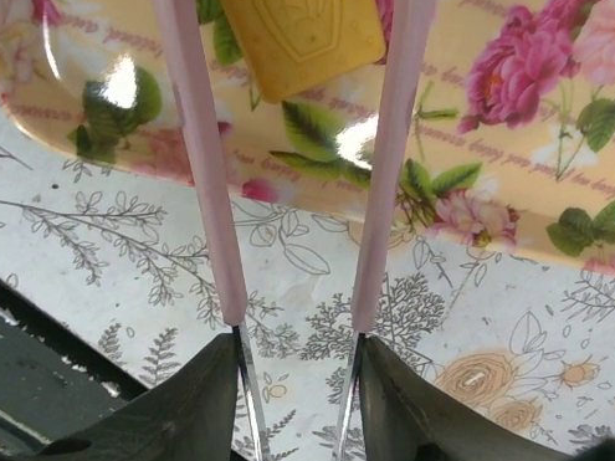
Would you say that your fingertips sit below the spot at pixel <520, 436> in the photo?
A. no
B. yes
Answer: A
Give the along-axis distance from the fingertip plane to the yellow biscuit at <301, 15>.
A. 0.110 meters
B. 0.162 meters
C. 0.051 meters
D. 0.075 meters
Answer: C
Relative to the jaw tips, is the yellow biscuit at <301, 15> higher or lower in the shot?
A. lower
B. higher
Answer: B
